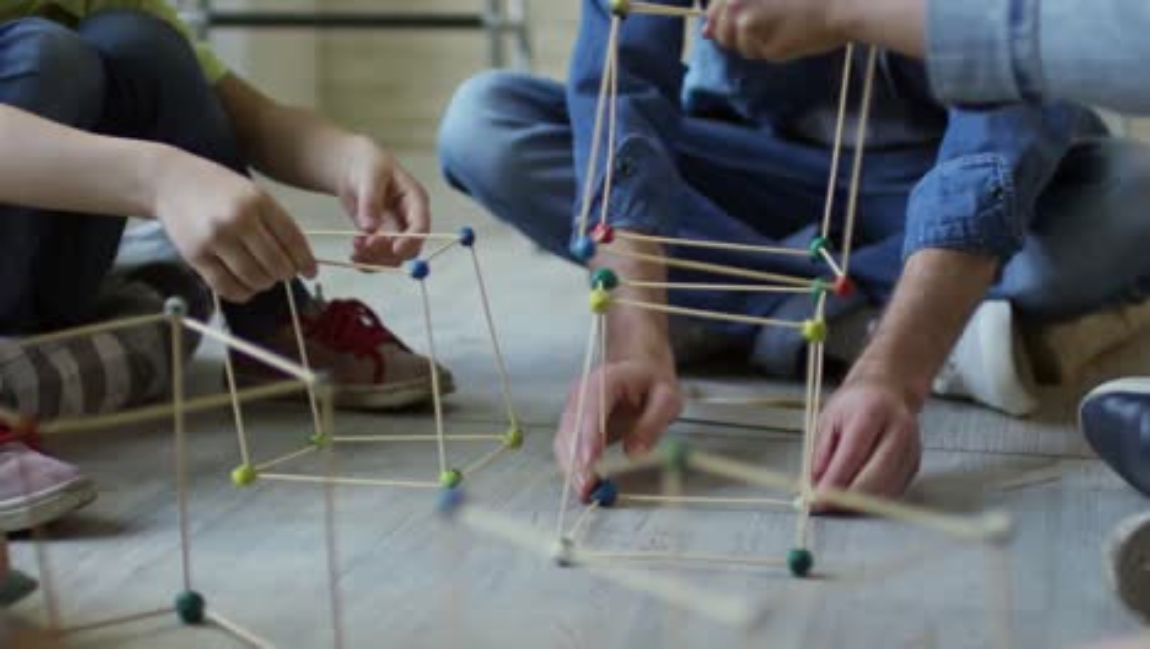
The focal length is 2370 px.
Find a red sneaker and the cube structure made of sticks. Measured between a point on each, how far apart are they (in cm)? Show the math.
Red sneaker: pixel (355, 357), depth ~ 217.7 cm
Cube structure made of sticks: pixel (436, 374), depth ~ 202.2 cm
Offset across the image ~ 8.5 cm
Depth offset = 217.7 - 202.2 = 15.5 cm
Total distance = sqrt(offset across the image**2 + depth offset**2) = sqrt(8.5**2 + 15.5**2) = 17.7 cm
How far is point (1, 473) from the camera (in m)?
1.812
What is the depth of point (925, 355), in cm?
195.4
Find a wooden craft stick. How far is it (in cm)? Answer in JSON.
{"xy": [861, 500], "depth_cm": 136.0}
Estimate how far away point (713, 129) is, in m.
2.337
